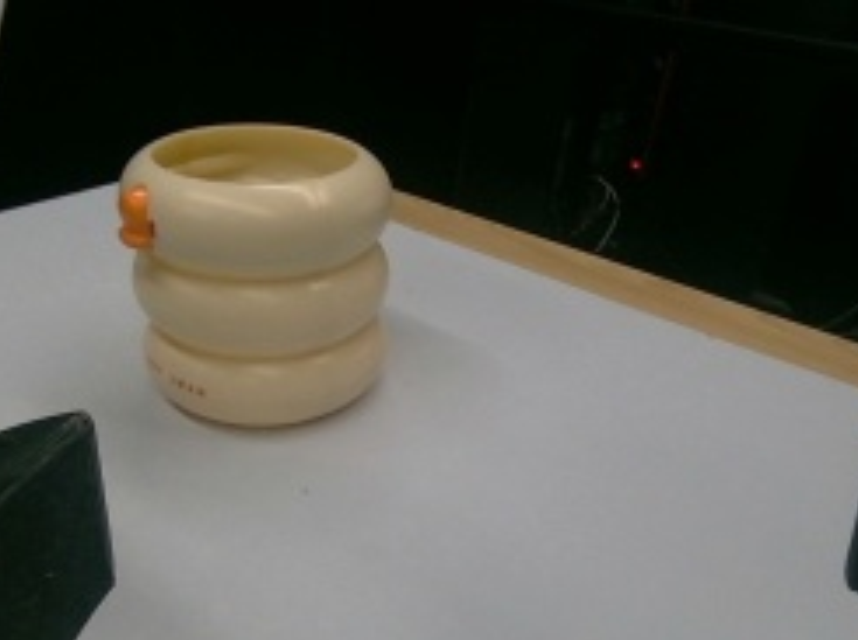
**Please work out how wide the cream holder @ (253, 201) is. Use cm. Format: JSON**
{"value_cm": 9.5}

**Give the depth of the cream holder @ (253, 201) relative to the camera. Use cm. Format: JSON**
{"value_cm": 25.3}

